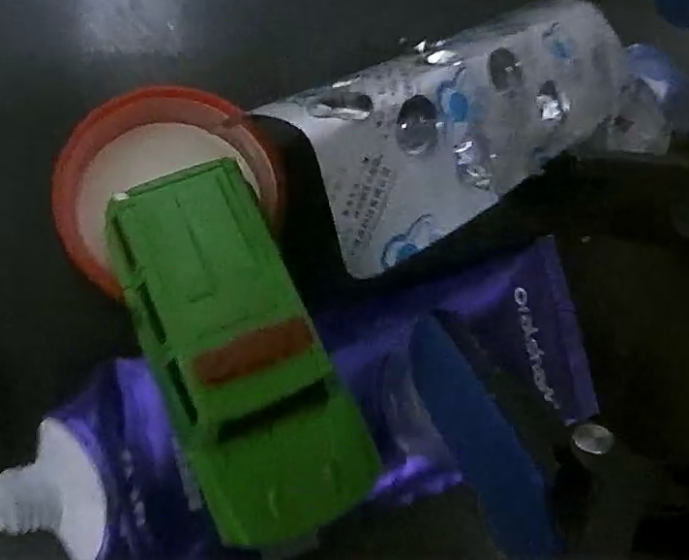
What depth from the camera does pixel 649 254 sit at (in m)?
0.183

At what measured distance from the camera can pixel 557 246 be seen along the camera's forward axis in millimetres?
170

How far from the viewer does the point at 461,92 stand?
116mm

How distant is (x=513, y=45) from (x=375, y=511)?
0.369 feet

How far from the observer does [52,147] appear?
0.132 m

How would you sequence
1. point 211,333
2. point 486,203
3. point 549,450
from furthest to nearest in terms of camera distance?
point 486,203
point 211,333
point 549,450

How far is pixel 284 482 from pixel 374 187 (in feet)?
0.183

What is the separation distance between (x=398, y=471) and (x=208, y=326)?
59mm

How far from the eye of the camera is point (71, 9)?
0.139 m

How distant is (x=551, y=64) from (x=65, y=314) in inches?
5.05

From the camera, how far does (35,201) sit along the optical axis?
12.8 centimetres

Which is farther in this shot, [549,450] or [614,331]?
[614,331]

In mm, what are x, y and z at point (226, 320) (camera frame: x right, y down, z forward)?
(-21, 7, 105)

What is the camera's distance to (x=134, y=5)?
0.145 metres

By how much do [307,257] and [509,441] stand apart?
75mm

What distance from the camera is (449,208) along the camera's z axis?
118 millimetres

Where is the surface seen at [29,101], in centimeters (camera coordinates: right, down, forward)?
(-8.0, -4.5, 13.2)

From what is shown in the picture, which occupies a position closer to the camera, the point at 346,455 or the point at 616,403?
the point at 346,455

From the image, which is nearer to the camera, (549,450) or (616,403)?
(549,450)

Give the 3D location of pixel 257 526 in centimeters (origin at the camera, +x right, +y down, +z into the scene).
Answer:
(-1.3, 4.5, 10.2)

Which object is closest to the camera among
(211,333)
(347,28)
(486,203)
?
(211,333)

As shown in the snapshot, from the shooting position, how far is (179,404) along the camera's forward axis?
10.4 cm

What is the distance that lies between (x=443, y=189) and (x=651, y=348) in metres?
0.110
